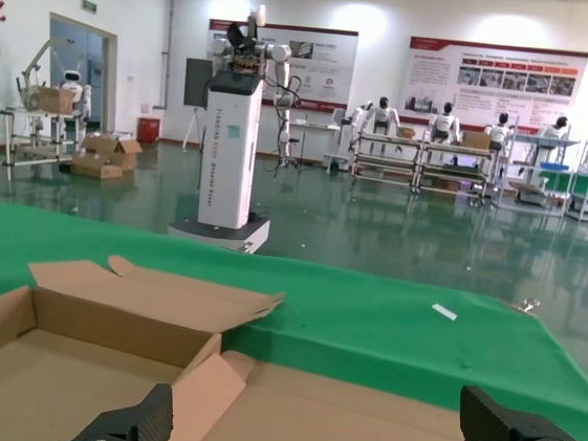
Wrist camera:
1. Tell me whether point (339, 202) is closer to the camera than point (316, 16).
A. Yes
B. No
A
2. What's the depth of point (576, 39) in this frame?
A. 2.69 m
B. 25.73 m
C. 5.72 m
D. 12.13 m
C
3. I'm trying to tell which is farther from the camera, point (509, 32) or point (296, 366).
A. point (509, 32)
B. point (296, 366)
A
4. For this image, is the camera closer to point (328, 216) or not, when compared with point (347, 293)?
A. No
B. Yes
A
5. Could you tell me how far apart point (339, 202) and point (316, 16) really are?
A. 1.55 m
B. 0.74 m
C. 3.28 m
C
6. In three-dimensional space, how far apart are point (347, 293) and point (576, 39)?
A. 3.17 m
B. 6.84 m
B
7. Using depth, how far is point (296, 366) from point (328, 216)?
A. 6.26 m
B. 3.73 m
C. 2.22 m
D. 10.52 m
B
